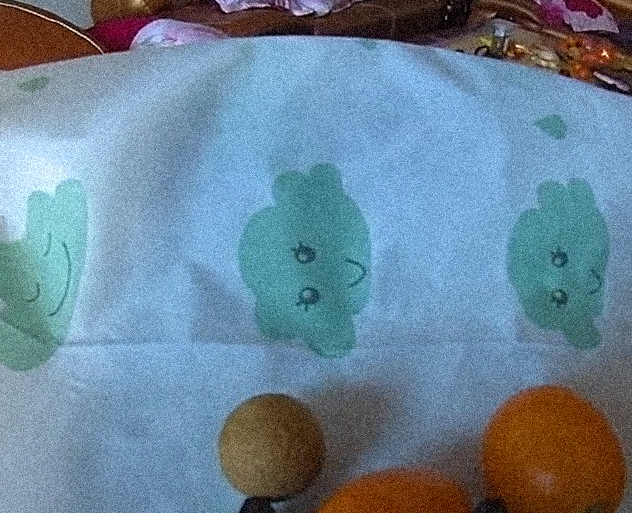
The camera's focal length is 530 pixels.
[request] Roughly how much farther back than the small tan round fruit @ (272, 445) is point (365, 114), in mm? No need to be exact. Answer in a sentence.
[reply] Subtracting the depth of the small tan round fruit @ (272, 445) from that of point (365, 114) gives 80 mm.
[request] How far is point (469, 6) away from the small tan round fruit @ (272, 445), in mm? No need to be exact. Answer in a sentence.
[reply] A string stretched from point (469, 6) to the small tan round fruit @ (272, 445) would measure 3890 mm.
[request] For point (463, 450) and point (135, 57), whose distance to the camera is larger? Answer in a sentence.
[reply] In this photo, of point (463, 450) and point (135, 57), the more distant one is point (135, 57).
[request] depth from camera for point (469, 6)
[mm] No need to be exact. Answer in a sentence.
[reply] In camera coordinates, point (469, 6) has a depth of 3350 mm.
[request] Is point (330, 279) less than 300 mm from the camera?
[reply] yes
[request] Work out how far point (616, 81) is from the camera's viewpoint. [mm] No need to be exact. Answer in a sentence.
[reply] The distance between the lens and point (616, 81) is 1660 mm.
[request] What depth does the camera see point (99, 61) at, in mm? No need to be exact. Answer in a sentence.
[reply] From the look of it, point (99, 61) is 202 mm from the camera.
